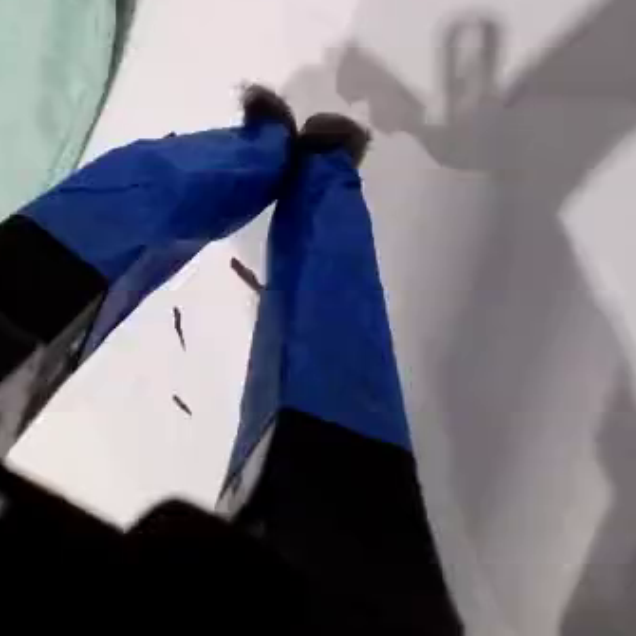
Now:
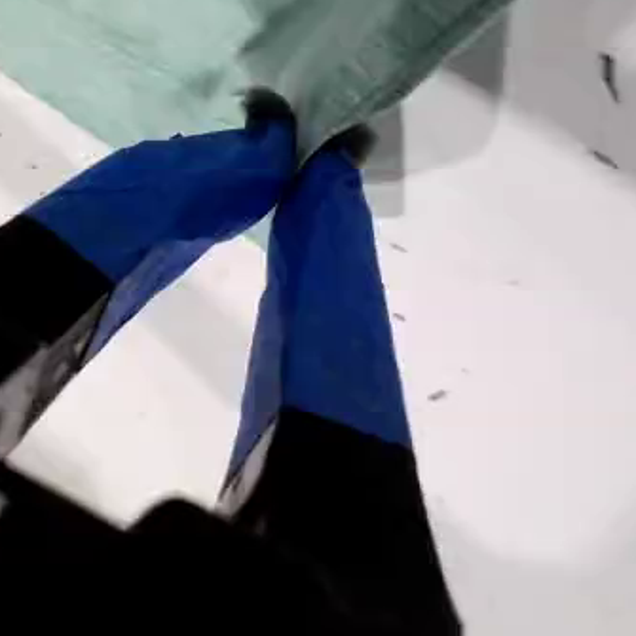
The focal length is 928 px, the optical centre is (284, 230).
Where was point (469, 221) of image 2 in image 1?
[117, 446]
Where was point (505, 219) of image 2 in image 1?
[140, 445]
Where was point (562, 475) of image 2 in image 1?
out of view
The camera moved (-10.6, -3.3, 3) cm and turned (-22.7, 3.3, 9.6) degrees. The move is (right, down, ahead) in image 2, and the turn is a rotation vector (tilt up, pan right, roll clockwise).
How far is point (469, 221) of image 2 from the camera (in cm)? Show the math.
Match in image 1: (117, 446)
Lens distortion: small
With the camera's turn undone = (117, 446) rotated by (22.7, -3.3, -9.6) degrees = (72, 104)
Disparity in x = 72 - 469 = -397 px
Pixels from centre = 72 - 284 = -212 px
Depth = (focal length × move right - pixels from centre × move ahead) / disparity = (928 × (-10.6) - (-212) × 3) / (-397) = (-9836.8 - (-636)) / (-397) = -9200.8 / (-397) = 23.2 cm
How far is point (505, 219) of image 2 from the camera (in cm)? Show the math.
Match in image 1: (140, 445)
Lens distortion: small
With the camera's turn undone = (140, 445) rotated by (22.7, -3.3, -9.6) degrees = (94, 100)
Disparity in x = 94 - 505 = -411 px
Pixels from centre = 94 - 284 = -190 px
Depth = (focal length × move right - pixels from centre × move ahead) / disparity = (928 × (-10.6) - (-190) × 3) / (-411) = (-9836.8 - (-570)) / (-411) = -9266.8 / (-411) = 22.5 cm
